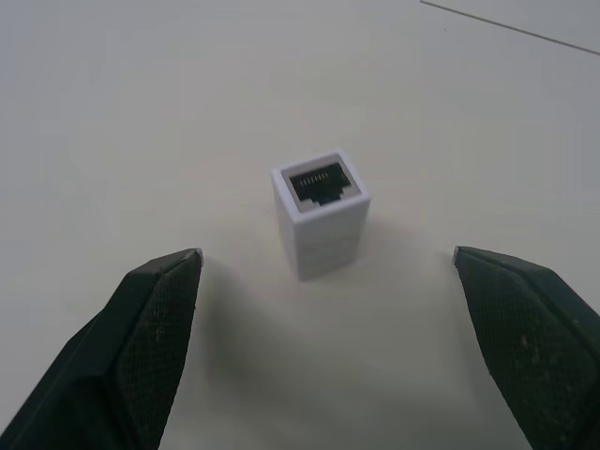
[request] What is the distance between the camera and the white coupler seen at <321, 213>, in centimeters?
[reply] 9.0 centimeters
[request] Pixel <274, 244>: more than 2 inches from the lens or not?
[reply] yes
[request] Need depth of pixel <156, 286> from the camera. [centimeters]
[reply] 7.0 centimeters
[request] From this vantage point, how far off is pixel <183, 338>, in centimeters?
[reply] 8.4 centimeters
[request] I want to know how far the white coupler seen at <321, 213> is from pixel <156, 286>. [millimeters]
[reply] 41 millimeters
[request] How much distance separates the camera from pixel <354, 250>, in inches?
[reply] 4.3 inches
